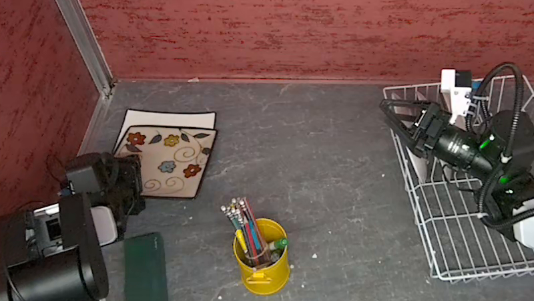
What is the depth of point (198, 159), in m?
1.051
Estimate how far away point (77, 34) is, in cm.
113.5
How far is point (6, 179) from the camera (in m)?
0.883
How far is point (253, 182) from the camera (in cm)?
105.8
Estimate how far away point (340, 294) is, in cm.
89.7
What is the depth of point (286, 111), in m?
1.198
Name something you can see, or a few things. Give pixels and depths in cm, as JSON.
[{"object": "yellow pencil cup", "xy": [268, 279], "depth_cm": 82.7}, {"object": "coloured pencils bundle", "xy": [256, 249], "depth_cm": 84.2}]
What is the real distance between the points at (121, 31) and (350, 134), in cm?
60.7
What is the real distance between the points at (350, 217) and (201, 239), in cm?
30.4
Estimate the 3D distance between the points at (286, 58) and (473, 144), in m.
0.627
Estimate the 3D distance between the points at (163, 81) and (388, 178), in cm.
63.2
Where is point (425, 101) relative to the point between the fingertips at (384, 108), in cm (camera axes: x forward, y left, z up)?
-7.2, -5.1, 0.8
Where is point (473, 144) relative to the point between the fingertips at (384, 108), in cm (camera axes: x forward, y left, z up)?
-6.1, -12.5, -5.7
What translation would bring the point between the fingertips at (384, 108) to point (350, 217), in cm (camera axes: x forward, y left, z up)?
21.8, 4.0, -21.5
